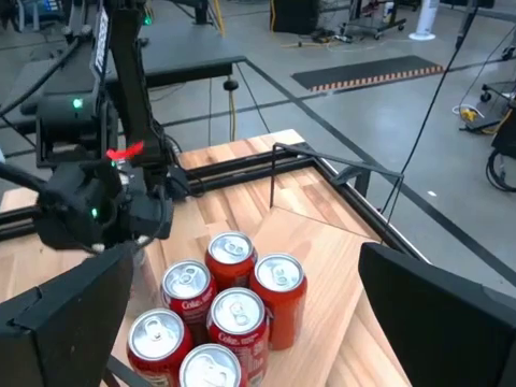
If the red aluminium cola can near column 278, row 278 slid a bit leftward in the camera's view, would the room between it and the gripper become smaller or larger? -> smaller
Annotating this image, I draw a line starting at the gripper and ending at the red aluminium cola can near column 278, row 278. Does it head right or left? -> right
